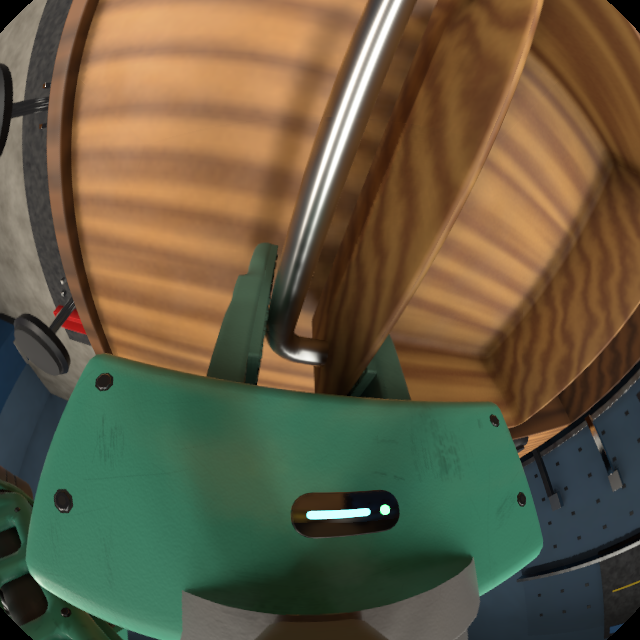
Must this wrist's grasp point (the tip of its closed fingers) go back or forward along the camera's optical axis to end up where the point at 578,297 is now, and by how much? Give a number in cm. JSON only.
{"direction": "back", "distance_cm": 2.8}

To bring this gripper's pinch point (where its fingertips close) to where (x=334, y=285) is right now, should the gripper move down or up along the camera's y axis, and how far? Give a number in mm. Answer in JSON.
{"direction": "down", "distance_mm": 19}

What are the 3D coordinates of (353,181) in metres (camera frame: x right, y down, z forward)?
(0.016, -0.067, 0.113)

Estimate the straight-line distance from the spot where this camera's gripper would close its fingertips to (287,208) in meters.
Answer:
0.031

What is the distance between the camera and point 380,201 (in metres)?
0.081

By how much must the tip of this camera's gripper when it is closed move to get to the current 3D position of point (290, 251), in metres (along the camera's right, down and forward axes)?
(-0.001, 0.014, -0.066)

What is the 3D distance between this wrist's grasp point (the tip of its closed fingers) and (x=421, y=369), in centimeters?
10.2

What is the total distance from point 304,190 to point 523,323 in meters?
0.196

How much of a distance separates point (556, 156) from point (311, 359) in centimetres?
18.0

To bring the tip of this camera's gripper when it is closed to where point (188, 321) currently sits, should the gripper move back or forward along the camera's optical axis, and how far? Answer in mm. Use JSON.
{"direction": "forward", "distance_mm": 25}

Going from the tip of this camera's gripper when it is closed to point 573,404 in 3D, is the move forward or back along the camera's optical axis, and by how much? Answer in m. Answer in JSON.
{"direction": "forward", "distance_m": 0.038}

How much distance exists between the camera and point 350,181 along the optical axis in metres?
0.113

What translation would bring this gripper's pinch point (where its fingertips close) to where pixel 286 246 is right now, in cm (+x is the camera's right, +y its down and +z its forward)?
(-0.2, 1.2, -6.5)

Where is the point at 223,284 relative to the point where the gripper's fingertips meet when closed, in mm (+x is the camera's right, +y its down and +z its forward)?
(-50, 13, 7)

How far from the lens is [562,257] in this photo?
0.127 m

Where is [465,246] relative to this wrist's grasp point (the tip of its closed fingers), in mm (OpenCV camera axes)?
(90, -7, -16)

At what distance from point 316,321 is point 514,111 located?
15.9cm

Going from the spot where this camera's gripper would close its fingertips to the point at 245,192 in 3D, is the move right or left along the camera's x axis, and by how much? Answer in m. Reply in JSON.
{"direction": "left", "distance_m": 0.028}

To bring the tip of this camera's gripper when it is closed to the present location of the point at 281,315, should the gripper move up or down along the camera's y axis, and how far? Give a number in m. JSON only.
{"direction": "down", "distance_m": 0.033}

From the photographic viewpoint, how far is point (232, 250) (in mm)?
134
